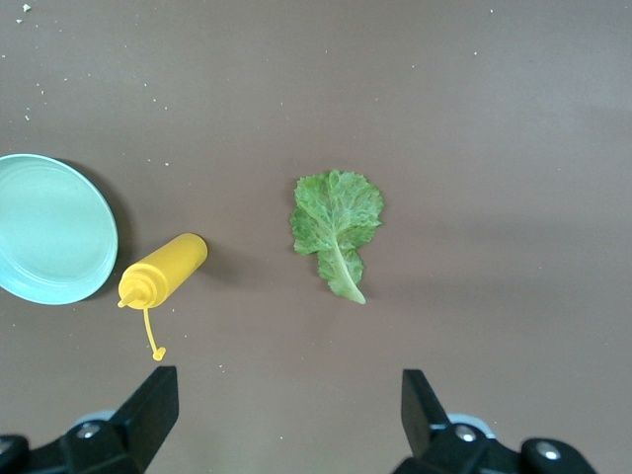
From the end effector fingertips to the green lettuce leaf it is 12.7 in.
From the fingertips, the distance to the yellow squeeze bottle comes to 10.0 in.
